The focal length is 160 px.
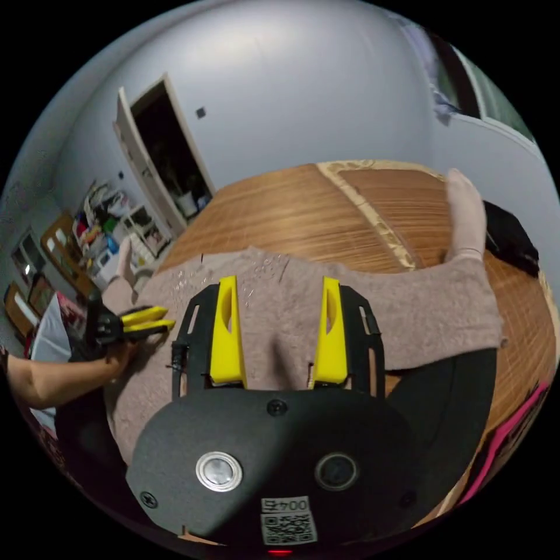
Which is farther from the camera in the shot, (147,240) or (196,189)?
(196,189)

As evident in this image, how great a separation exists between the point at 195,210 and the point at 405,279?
10.772 feet

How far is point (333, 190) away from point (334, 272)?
504mm

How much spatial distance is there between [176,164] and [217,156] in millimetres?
1563

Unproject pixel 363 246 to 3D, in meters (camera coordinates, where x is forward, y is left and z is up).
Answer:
(0.355, -0.206, 0.095)

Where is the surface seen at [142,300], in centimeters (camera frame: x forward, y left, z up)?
(43.3, 45.7, -4.9)

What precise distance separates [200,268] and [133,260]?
2.284 meters

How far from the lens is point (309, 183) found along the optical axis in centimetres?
73.9

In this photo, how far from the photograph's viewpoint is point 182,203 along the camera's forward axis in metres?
2.478

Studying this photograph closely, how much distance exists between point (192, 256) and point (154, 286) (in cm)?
17.3

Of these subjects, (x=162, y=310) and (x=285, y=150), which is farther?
(x=285, y=150)

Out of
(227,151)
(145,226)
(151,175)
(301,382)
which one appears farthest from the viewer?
(145,226)

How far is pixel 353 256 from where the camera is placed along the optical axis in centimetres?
34.3

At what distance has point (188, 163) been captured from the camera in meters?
2.163

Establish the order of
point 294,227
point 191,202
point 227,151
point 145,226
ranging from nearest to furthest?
point 294,227 < point 227,151 < point 145,226 < point 191,202

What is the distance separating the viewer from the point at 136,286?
1.963 feet

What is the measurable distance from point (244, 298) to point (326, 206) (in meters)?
0.436

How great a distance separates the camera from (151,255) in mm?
1891

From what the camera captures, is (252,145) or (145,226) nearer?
(252,145)

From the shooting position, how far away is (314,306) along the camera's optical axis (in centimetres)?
28.2

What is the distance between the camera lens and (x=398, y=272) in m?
0.283

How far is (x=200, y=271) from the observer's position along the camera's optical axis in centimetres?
44.4

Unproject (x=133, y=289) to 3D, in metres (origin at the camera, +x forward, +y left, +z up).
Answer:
(0.541, 0.630, -0.016)
